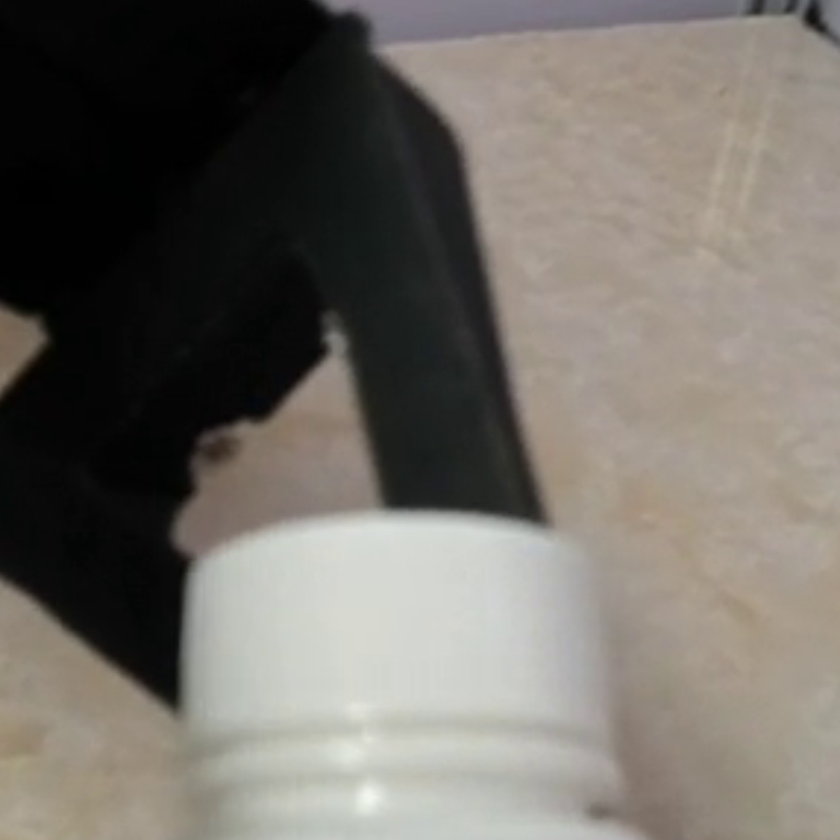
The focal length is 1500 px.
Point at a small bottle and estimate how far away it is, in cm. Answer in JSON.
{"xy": [395, 671], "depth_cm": 8.4}
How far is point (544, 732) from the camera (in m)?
0.085
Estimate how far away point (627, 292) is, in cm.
59.7
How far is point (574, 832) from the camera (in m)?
0.081
